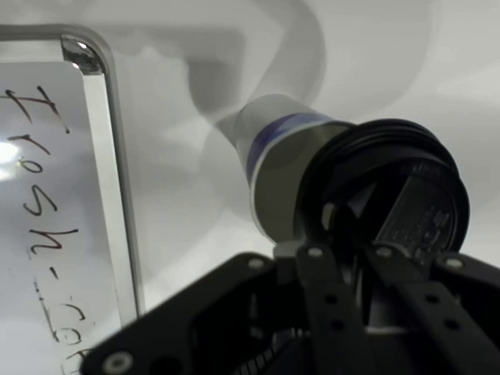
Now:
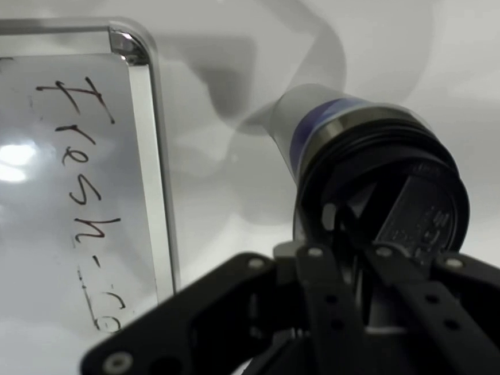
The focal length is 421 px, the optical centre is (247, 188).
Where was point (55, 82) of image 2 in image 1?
[6, 91]
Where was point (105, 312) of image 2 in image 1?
[64, 324]
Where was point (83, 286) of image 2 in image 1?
[40, 297]
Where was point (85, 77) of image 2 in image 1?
[37, 86]
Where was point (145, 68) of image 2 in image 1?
[100, 77]
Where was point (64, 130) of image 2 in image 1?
[16, 139]
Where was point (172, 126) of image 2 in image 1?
[131, 137]
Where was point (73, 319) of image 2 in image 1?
[30, 330]
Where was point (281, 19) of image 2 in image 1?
[243, 29]
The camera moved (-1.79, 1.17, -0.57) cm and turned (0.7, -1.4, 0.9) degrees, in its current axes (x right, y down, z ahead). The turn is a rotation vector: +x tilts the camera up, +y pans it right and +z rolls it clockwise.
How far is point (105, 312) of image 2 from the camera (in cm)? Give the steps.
In image 1: (64, 324)
Lens distortion: small
Without the rotation = (64, 324) rotated by (-0.7, 1.4, -0.9) degrees = (78, 331)
Shift in x = 78 - 105 = -27 px
Pixels from centre = 78 - 247 = -169 px
Depth = (focal length * move right - pixels from centre * move ahead) / shift = (421 * (-1.79) - (-169) * (-0.57)) / (-27) = (-753.59 - 96.33) / (-27) = -849.92 / (-27) = 31.5 cm
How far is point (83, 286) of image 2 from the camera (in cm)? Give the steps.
In image 1: (40, 297)
Lens distortion: small
Without the rotation = (40, 297) rotated by (-0.7, 1.4, -0.9) degrees = (54, 304)
Shift in x = 54 - 83 = -29 px
Pixels from centre = 54 - 247 = -193 px
Depth = (focal length * move right - pixels from centre * move ahead) / shift = (421 * (-1.79) - (-193) * (-0.57)) / (-29) = (-753.59 - 110.01) / (-29) = -863.6 / (-29) = 29.8 cm
